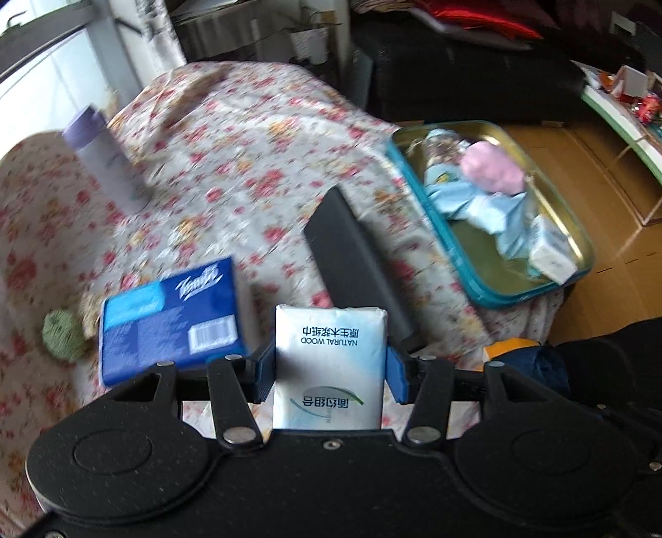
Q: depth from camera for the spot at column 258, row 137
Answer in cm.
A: about 45.0 cm
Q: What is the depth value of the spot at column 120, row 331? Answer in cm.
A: about 23.2 cm
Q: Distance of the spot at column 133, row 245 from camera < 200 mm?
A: nope
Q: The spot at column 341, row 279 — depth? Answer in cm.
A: about 27.2 cm
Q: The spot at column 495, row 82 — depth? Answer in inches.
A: about 33.4 in
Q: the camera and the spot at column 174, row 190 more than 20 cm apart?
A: yep
